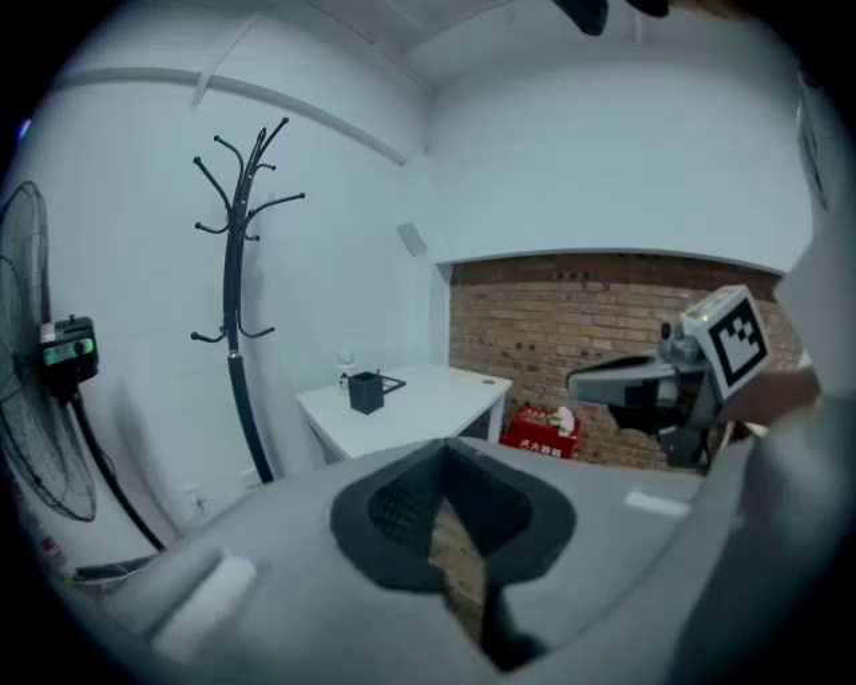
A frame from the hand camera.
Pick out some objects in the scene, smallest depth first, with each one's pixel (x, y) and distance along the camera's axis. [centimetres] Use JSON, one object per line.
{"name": "black pen holder", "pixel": [365, 388], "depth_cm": 60.4}
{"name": "white table", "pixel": [436, 402], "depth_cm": 73.7}
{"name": "red fire extinguisher box", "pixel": [530, 428], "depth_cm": 91.6}

